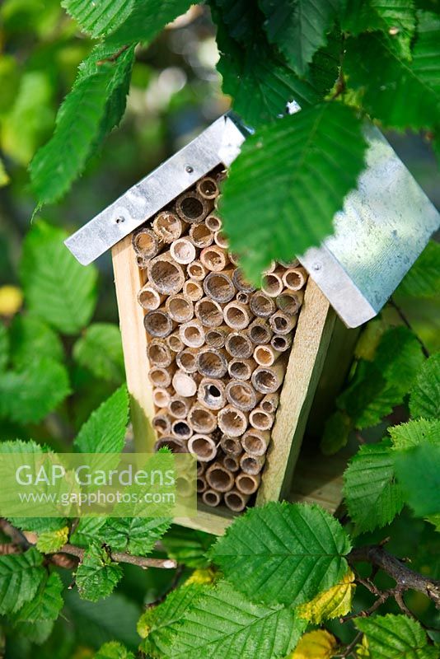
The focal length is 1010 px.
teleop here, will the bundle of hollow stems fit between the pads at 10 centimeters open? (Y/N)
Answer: Y
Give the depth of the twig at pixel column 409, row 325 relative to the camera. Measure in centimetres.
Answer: 56.4 centimeters
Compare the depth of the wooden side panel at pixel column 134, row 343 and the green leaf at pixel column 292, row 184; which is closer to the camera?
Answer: The green leaf
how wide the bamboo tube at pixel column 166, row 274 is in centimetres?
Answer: 1.7 centimeters
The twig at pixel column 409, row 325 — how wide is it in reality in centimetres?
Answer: 0.2 centimeters
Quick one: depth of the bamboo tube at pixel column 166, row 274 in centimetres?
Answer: 50.1 centimeters
